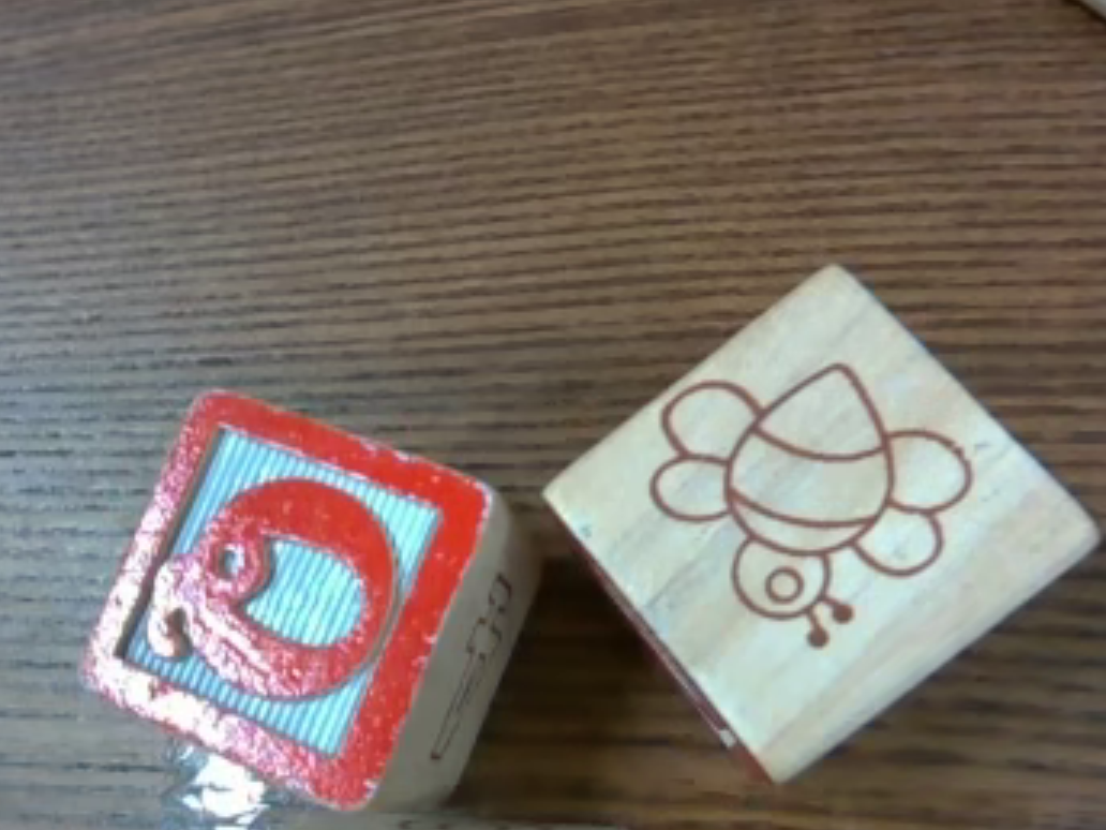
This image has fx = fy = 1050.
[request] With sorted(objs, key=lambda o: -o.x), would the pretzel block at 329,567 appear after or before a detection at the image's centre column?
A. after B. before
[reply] A.
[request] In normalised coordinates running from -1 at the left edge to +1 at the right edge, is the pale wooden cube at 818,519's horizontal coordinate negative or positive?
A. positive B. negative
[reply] A.
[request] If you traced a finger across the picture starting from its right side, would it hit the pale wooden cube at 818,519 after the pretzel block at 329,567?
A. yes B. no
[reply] B.
